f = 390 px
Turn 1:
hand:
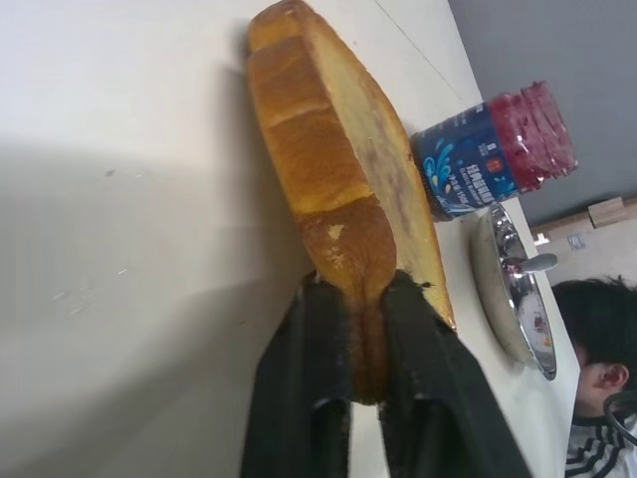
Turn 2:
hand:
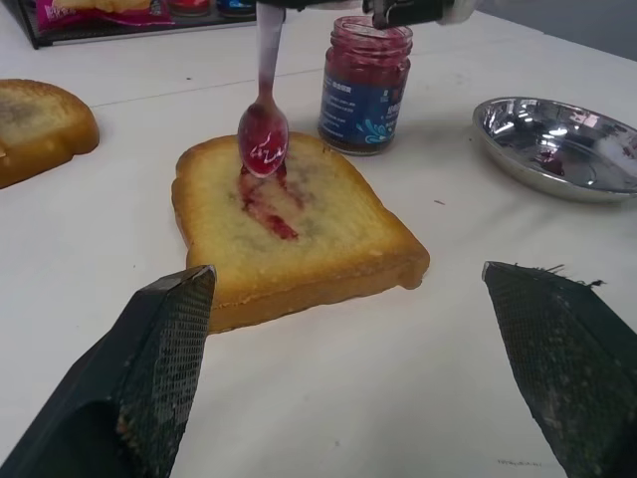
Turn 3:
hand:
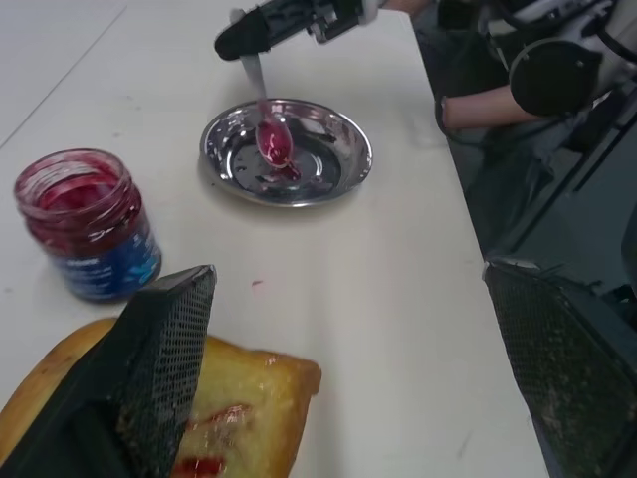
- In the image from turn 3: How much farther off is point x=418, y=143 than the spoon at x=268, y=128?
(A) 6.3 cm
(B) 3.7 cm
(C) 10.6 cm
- (A)
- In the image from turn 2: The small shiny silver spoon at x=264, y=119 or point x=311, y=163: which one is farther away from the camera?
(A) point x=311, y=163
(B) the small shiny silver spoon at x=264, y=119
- (A)
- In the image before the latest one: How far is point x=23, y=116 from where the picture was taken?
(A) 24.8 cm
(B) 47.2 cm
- (A)
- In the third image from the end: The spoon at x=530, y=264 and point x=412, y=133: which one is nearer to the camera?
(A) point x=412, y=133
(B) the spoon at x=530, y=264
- (A)
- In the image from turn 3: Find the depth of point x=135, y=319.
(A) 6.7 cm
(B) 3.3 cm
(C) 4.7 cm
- (A)
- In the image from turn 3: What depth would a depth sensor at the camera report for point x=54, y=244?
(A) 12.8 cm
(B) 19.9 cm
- (B)
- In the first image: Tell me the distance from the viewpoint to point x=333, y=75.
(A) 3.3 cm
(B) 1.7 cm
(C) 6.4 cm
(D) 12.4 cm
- (D)
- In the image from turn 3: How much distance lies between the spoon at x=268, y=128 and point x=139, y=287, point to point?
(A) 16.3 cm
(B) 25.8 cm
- (A)
